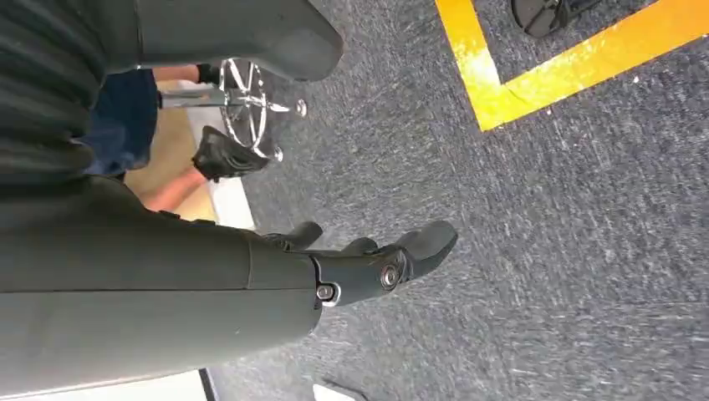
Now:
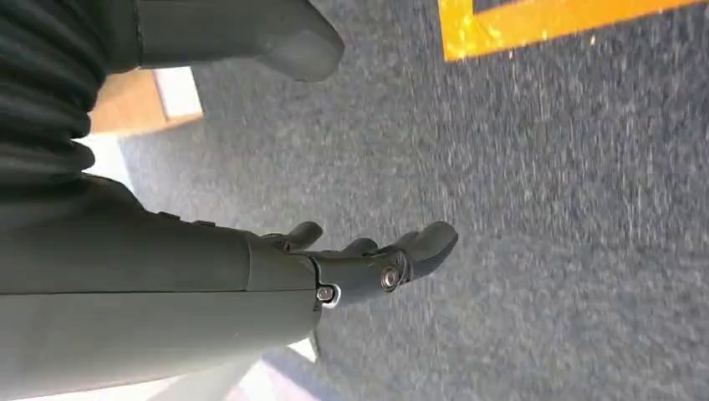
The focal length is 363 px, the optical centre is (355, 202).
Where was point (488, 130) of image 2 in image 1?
[544, 191]
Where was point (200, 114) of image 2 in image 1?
[251, 227]
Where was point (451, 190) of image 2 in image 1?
[517, 264]
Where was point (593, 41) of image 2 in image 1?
[636, 80]
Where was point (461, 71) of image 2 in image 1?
[501, 138]
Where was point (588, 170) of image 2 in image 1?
[677, 214]
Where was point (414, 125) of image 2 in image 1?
[461, 201]
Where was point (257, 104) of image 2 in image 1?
[304, 208]
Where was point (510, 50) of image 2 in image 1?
[547, 108]
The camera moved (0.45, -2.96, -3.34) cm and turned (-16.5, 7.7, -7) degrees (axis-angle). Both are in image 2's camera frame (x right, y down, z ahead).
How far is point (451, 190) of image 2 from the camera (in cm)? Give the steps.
Match in image 1: (517, 264)
Lens distortion: small
With the camera's turn undone = (517, 264) rotated by (16.5, -7.7, 7) degrees = (458, 174)
Shift in y = 174 - 190 = -16 px
Pixels from centre = 174 - 202 = -28 px
Depth = (focal length * move down - pixels from centre * move ahead) / shift = (363 * (-2.96) - (-28) * (-3.34)) / (-16) = (-1074.48 - 93.52) / (-16) = -1168 / (-16) = 73.0 cm
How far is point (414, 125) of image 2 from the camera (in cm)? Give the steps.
Match in image 1: (461, 201)
Lens distortion: small
With the camera's turn undone = (461, 201) rotated by (16.5, -7.7, 7) degrees = (418, 106)
Shift in y = 106 - 125 = -19 px
Pixels from centre = 106 - 202 = -96 px
Depth = (focal length * move down - pixels from centre * move ahead) / shift = (363 * (-2.96) - (-96) * (-3.34)) / (-19) = (-1074.48 - 320.64) / (-19) = -1395.12 / (-19) = 73.4 cm
